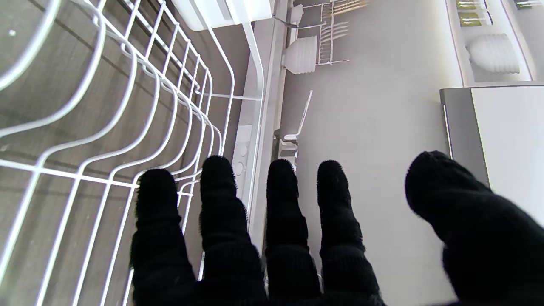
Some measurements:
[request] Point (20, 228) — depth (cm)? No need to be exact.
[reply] 14 cm
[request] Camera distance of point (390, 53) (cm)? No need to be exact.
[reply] 72 cm
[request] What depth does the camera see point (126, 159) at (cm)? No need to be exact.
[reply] 23 cm
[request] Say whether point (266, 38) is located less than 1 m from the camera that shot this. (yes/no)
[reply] Yes
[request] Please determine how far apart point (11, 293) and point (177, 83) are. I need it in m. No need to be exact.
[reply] 0.23 m
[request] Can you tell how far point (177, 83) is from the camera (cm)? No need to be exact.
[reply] 29 cm
